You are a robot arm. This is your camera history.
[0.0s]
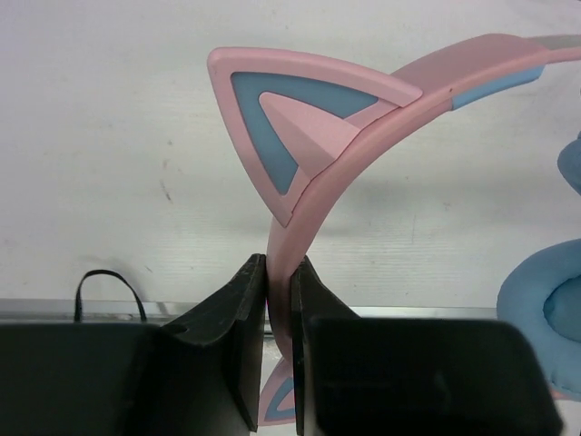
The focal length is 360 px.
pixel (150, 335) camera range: 40 mm
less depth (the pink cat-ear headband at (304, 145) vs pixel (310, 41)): The pink cat-ear headband at (304, 145)
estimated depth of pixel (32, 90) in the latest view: 352 mm
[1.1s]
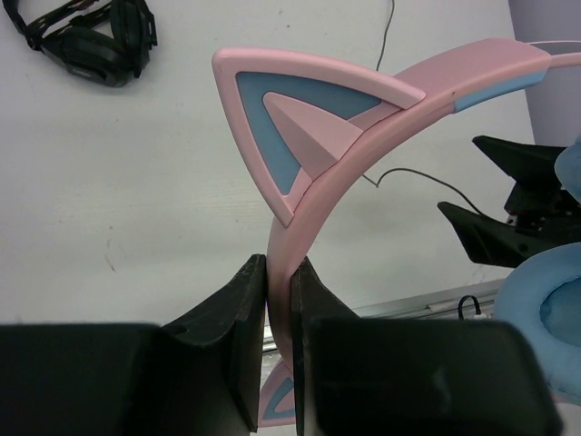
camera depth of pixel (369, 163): 105 mm
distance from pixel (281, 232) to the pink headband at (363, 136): 41 mm
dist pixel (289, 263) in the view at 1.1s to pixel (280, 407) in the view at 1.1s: 89 mm
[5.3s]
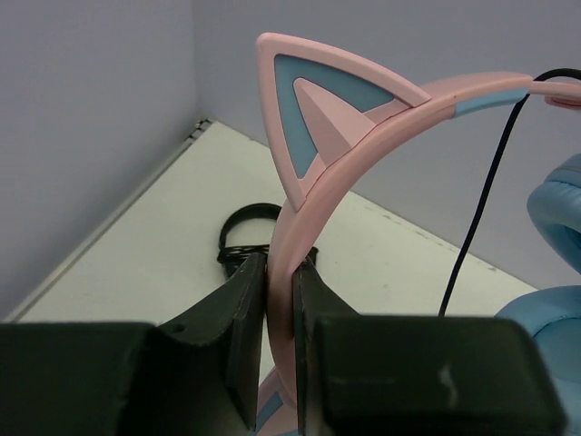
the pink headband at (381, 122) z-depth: 105 mm
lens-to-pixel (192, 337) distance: 66 mm
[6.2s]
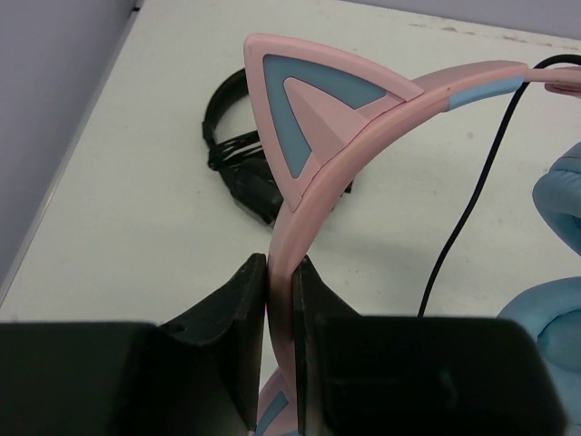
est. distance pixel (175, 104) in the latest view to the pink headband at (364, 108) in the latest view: 402 mm
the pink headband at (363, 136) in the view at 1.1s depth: 102 mm
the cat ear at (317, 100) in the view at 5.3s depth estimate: 103 mm
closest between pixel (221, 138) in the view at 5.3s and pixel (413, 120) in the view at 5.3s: Pixel (413, 120) in the view at 5.3s
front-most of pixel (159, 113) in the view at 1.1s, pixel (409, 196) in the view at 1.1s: Pixel (159, 113) in the view at 1.1s
